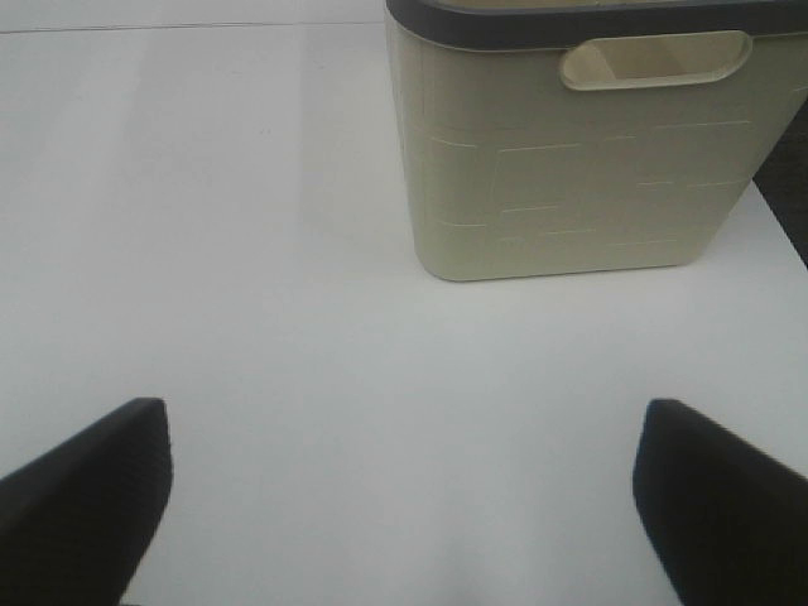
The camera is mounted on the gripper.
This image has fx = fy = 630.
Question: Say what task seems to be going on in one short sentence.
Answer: The task isn't clear, as the gripper is just above a table with a bin on it and holds nothing visible.

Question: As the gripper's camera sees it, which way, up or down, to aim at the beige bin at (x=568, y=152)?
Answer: Up

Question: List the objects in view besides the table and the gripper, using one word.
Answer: Bin

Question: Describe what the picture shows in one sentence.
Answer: A beige plastic bin with a dark rim and a handle opening sits on a white tabletop, with two dark gripper fingers at the bottom corners.

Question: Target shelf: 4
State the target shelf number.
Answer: The target shelf is number 4.

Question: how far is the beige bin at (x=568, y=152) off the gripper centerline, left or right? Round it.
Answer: 4 inches right

